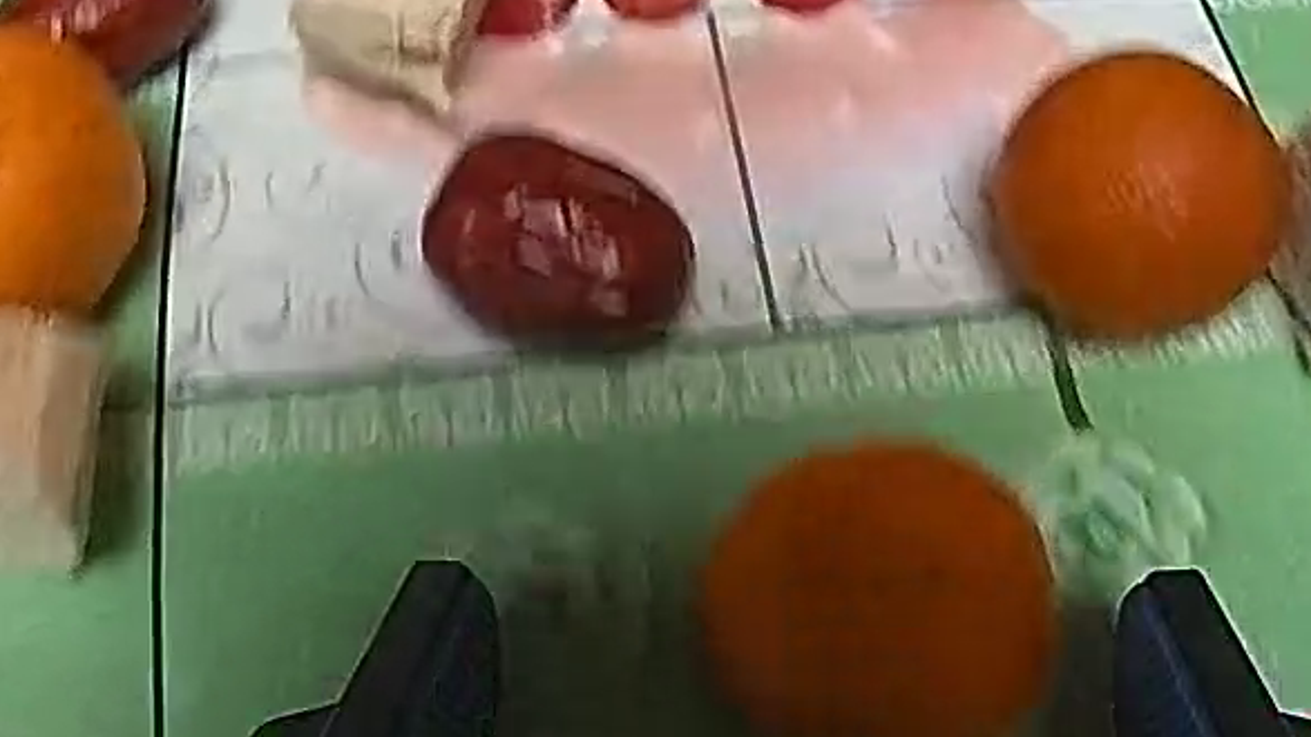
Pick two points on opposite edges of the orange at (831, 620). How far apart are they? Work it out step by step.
True size ≈ 3.0 cm
Edge pixels: (703, 642), (1054, 583)
Size in pixels = √((1054 - 703)² + (642 - 583)²) = 356 px
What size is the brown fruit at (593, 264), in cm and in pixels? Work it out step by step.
True size ≈ 2.7 cm
Edge pixels: (434, 195), (682, 304)
Size in pixels = √((682 - 434)² + (304 - 195)²) = 271 px
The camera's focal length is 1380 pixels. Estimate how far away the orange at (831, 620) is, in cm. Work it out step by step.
Distance from the camera = focal length · true size / size in pixels = 1380 · 3.0 / 356 = 11.6 cm
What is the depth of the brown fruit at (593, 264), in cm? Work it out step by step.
Distance from the camera = focal length · true size / size in pixels = 1380 · 2.7 / 271 = 13.7 cm
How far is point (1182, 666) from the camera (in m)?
0.102
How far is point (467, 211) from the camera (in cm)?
13.5
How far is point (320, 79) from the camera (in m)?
0.162
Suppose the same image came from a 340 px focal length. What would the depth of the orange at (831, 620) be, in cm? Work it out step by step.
Distance from the camera = focal length · true size / size in pixels = 340 · 3.0 / 356 = 2.9 cm
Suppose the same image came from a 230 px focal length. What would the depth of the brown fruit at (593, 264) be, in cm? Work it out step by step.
Distance from the camera = focal length · true size / size in pixels = 230 · 2.7 / 271 = 2.3 cm
